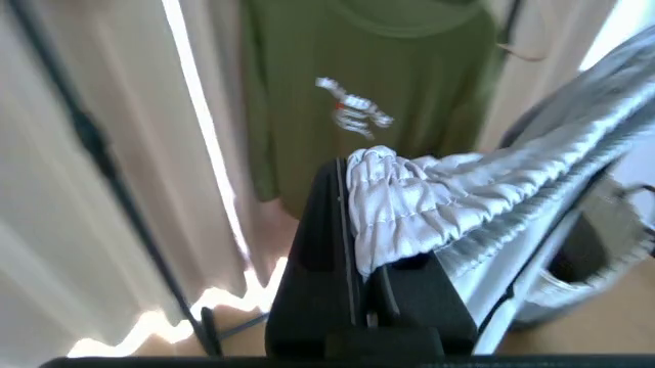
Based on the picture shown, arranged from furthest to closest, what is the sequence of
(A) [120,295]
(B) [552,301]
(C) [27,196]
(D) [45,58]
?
(A) [120,295], (B) [552,301], (C) [27,196], (D) [45,58]

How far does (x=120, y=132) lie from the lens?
64.1 centimetres

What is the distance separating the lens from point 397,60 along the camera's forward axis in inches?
18.42

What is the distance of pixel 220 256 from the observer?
0.961 m

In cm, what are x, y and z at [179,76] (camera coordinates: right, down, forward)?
(-25.7, -18.8, 59.6)

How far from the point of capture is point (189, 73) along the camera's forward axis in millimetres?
596

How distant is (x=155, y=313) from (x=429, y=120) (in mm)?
1007

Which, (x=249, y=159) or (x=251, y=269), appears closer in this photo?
(x=249, y=159)

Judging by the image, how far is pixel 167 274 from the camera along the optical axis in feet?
2.141

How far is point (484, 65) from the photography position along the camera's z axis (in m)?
0.409

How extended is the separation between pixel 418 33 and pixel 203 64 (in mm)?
368

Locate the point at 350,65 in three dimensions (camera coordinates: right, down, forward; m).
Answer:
(0.041, -0.180, 0.522)

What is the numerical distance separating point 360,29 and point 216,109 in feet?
1.060

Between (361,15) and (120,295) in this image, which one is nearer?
(361,15)

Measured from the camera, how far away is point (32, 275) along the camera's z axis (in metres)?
0.729

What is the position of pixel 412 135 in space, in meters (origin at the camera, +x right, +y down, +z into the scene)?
(0.138, -0.072, 0.524)

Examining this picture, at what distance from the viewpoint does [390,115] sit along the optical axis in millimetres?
526

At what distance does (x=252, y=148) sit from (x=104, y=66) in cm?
30.8

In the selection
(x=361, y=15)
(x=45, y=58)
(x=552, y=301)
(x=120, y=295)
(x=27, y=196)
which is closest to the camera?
(x=45, y=58)

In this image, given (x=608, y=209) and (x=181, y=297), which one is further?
(x=608, y=209)

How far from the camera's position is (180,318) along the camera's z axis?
1059 mm

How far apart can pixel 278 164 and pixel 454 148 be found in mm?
394

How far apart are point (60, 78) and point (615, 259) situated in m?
1.170
